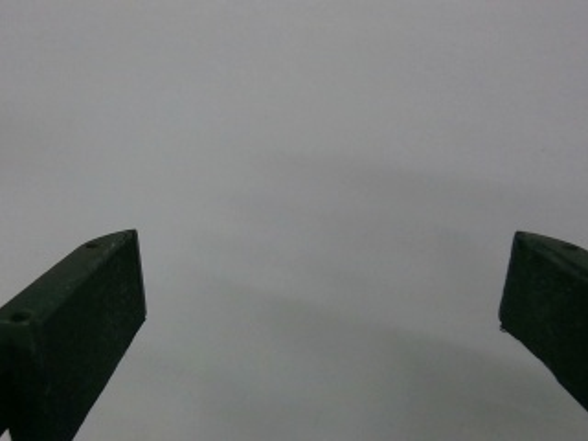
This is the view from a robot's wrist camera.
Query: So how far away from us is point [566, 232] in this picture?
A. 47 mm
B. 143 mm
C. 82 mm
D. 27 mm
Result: B. 143 mm
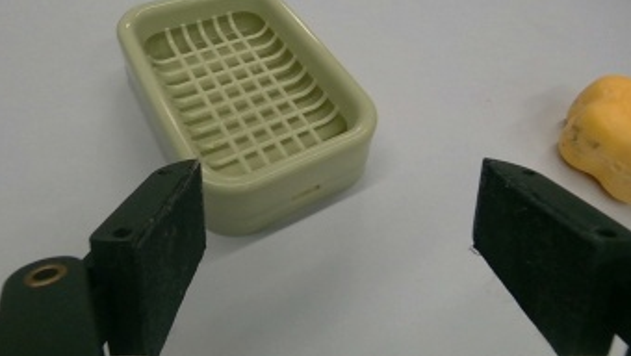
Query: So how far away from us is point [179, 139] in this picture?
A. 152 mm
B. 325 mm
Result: A. 152 mm
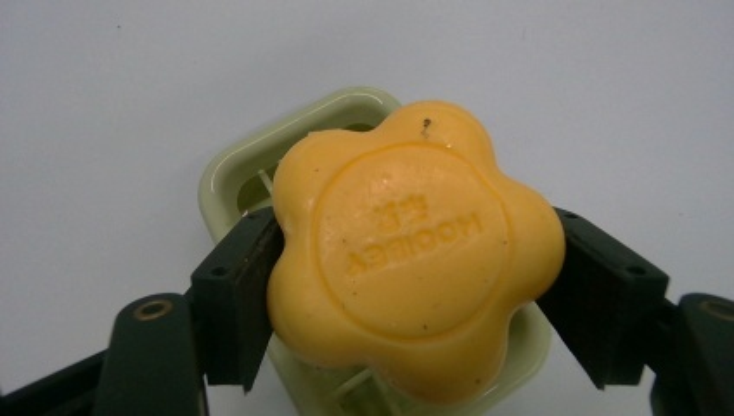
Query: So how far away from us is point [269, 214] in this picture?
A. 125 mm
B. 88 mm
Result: B. 88 mm
